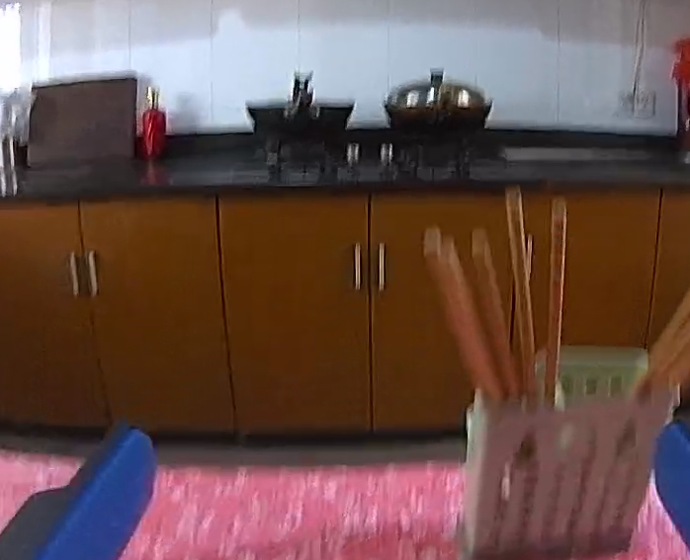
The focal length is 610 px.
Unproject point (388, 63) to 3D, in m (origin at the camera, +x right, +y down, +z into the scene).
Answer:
(0.136, -0.731, 1.961)

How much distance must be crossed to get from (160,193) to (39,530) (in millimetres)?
1497

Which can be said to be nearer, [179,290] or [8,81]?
[179,290]

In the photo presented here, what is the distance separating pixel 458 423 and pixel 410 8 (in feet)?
4.46

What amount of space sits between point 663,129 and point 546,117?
48.8cm

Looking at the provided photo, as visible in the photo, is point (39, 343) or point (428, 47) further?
point (428, 47)

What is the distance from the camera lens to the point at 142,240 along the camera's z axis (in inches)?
60.09

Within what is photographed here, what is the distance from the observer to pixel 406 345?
1617 millimetres

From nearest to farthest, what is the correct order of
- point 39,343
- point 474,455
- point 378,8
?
point 474,455
point 39,343
point 378,8

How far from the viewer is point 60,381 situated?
164.5 centimetres

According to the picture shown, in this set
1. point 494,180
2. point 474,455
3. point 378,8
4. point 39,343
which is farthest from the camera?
point 378,8

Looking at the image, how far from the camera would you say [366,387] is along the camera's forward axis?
5.422 ft

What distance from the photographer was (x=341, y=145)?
1759mm

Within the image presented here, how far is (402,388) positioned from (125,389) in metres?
0.79

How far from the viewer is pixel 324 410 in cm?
167.4

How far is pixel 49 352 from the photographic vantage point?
1618mm

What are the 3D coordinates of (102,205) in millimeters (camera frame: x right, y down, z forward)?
(-640, -189, 1500)

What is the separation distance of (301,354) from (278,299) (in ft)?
0.54

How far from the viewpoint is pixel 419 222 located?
152.3 cm

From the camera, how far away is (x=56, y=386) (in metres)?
1.65

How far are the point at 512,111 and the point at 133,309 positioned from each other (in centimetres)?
139.9

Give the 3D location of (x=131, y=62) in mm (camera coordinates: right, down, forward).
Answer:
(-765, -753, 1956)
